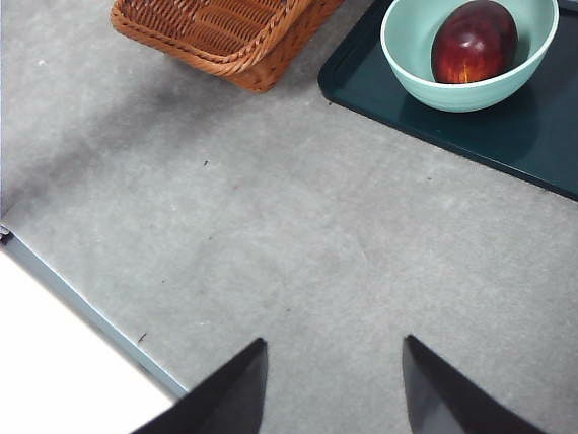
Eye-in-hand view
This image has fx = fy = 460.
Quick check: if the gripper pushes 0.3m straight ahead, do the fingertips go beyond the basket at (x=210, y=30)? No.
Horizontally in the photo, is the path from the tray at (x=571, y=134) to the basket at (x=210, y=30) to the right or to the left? Left.
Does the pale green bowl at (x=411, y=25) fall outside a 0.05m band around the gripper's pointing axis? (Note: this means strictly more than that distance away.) Yes.
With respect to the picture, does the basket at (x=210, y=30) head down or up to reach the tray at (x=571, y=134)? Down.
